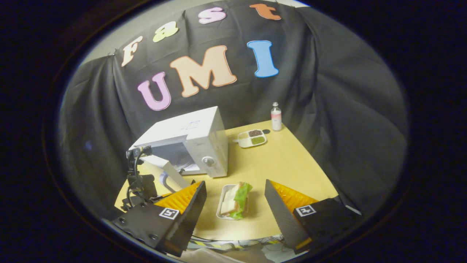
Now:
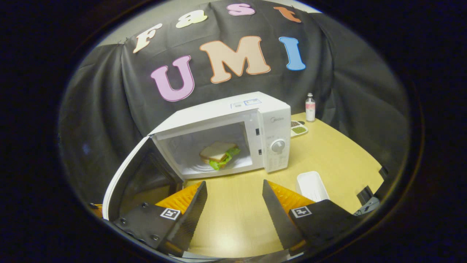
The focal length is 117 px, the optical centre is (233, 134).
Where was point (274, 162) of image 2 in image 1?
[211, 171]
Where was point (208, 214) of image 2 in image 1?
hidden
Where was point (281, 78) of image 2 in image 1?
[249, 86]
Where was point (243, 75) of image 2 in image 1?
[210, 87]
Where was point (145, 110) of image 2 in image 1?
[137, 117]
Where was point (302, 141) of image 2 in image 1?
[254, 152]
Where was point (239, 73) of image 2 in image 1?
[206, 86]
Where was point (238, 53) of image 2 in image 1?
[203, 66]
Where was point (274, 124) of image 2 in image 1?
[198, 147]
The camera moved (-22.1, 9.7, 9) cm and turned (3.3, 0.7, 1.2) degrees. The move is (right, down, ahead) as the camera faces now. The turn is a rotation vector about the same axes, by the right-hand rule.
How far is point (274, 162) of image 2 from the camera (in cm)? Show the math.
Match in image 1: (211, 171)
Lens distortion: too large to triangulate
Depth by eye ≈ 34.7 cm
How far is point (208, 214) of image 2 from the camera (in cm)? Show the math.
Match in image 1: hidden, so can't triangulate
Depth by eye ≈ 27.9 cm
